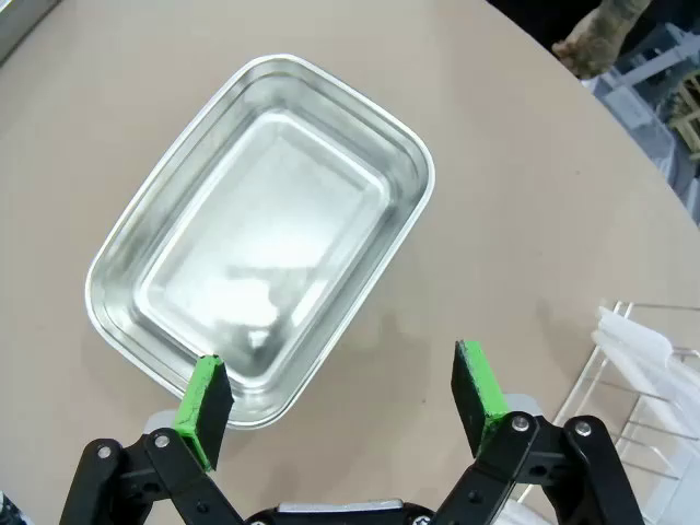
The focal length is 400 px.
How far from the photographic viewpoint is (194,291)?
0.23 meters

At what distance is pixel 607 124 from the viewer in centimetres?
31.6

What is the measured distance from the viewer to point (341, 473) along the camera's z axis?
238 millimetres

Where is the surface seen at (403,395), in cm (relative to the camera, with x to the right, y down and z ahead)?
(3.2, 8.3, 25.1)

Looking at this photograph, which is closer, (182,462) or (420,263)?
(182,462)

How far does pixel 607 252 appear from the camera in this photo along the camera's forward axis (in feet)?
0.97

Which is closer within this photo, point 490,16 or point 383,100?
point 383,100

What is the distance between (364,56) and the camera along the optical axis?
0.27 meters

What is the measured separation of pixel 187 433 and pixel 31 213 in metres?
0.24

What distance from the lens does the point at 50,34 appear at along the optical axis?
0.753 feet

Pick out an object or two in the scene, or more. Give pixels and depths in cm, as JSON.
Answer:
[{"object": "tin", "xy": [268, 230], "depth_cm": 24.5}]

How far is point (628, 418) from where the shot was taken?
28.8 centimetres

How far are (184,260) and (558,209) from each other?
279 millimetres

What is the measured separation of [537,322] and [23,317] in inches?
14.85

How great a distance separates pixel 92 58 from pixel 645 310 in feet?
1.73

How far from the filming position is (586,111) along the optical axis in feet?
1.02

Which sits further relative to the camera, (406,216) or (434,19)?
(434,19)

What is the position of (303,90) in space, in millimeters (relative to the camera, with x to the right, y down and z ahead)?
(-33, -117, 241)
